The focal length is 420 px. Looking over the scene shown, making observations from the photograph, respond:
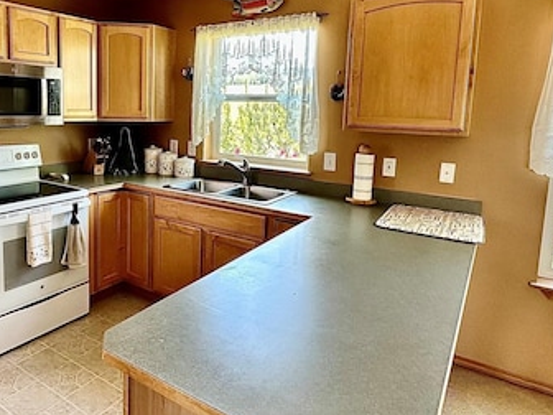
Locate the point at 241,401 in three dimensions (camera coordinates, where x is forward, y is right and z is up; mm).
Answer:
(923, -87, -387)

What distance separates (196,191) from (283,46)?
46.7 inches

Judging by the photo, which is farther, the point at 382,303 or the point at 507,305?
the point at 507,305

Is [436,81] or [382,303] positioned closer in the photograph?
[382,303]

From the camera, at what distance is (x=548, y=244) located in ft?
8.53

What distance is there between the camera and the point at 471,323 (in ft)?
9.26

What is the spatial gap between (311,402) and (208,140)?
2.65m

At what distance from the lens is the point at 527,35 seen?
2423 mm

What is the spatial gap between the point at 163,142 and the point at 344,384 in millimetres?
2886

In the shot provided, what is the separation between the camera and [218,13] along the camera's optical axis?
3.10m

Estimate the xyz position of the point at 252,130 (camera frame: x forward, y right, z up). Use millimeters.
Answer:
(3234, -210, 595)

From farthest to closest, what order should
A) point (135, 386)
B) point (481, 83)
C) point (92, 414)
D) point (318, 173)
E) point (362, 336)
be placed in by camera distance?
point (318, 173) → point (481, 83) → point (92, 414) → point (362, 336) → point (135, 386)

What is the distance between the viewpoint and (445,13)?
227cm

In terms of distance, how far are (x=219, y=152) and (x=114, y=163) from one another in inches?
36.6

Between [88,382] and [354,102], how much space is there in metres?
2.13

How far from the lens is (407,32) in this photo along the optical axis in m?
2.35

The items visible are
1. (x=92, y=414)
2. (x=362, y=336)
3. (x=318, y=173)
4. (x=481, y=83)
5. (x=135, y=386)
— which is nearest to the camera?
(x=135, y=386)

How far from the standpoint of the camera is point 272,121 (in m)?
3.17

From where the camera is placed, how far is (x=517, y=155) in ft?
8.37

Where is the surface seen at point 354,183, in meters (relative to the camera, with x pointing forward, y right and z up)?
(2.79, 0.44, 0.17)

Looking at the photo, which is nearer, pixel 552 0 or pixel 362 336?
pixel 362 336

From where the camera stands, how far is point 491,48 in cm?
250

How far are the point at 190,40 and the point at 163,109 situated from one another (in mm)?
601
